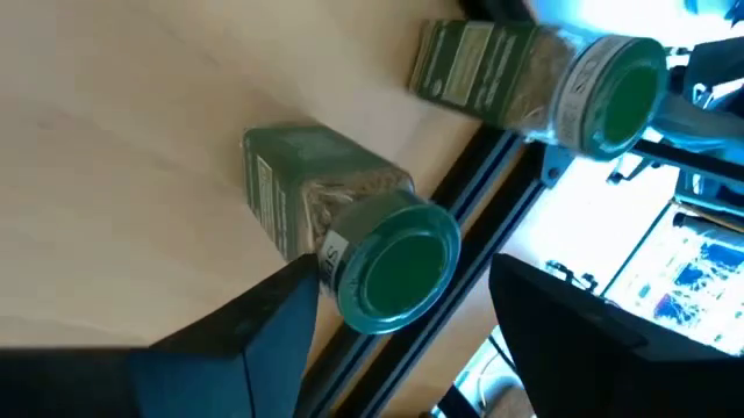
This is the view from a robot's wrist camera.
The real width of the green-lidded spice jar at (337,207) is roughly 45 mm.
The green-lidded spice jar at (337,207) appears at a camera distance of 116 mm.
